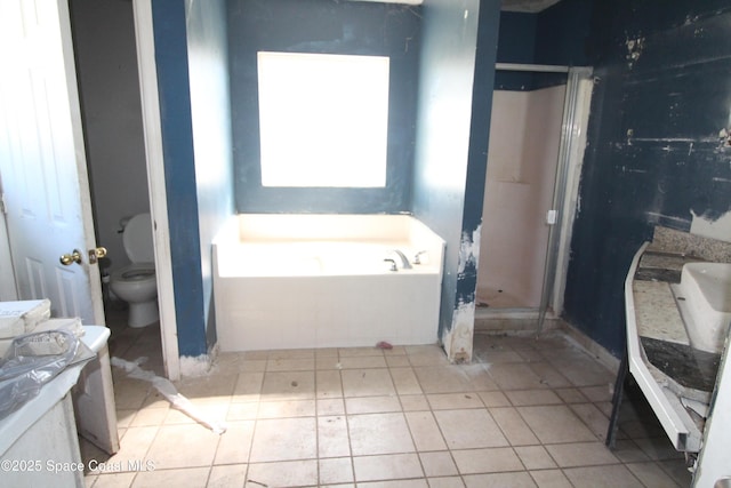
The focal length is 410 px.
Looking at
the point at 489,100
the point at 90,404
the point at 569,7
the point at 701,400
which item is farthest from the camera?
the point at 569,7

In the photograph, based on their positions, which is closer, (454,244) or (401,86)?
(454,244)

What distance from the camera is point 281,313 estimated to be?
255 centimetres

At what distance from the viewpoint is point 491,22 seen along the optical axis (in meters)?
2.12

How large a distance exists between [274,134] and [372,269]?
139cm

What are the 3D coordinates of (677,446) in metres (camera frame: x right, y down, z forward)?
(0.66, 0.43, 0.87)

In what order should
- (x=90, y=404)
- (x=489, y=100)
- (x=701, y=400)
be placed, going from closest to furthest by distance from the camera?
(x=701, y=400), (x=90, y=404), (x=489, y=100)

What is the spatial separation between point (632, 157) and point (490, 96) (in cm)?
90

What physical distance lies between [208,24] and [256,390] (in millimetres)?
2060

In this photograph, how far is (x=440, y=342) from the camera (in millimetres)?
2689

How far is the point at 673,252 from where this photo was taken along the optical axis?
6.49 feet

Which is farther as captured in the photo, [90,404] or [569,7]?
[569,7]

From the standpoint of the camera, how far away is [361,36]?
10.2ft

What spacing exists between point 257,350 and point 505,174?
2.47 m

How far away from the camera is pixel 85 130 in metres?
3.08

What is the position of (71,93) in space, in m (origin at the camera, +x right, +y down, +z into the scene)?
(-1.07, -0.55, 1.49)

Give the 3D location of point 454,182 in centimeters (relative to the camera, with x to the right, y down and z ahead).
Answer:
(53, -37, 244)

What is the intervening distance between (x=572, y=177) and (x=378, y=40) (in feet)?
5.71

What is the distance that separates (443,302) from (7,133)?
7.72 feet

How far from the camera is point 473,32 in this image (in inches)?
85.2

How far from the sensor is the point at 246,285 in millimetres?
2471

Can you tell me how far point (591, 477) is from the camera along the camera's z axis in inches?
64.8
